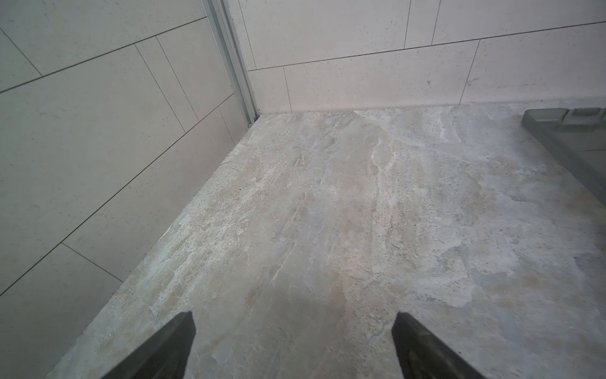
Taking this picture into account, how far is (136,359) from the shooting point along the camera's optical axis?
66 millimetres

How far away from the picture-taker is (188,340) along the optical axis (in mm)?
88

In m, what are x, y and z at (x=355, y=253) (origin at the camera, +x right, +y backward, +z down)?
(0.059, -0.198, 0.046)

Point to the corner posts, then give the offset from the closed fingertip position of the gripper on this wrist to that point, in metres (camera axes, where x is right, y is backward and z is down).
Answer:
(242,98), offset (-0.108, -0.361, -0.258)

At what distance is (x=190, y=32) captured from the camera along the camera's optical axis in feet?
1.120

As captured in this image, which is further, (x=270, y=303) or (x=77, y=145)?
(x=77, y=145)

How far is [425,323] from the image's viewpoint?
0.496 ft

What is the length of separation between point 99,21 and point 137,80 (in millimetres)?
59

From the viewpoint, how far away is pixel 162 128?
0.318m

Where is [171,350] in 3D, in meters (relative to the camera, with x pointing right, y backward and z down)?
(-0.043, -0.076, 0.050)

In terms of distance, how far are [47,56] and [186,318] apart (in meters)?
0.290

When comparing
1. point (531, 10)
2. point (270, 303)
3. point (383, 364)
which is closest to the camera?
point (383, 364)

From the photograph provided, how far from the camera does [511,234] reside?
18.1 centimetres

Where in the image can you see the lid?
(564, 131)

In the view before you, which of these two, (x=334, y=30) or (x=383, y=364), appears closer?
(x=383, y=364)

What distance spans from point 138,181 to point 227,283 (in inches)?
7.97

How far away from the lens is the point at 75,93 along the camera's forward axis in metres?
0.228

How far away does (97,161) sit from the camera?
0.252m

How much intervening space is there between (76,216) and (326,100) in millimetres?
422
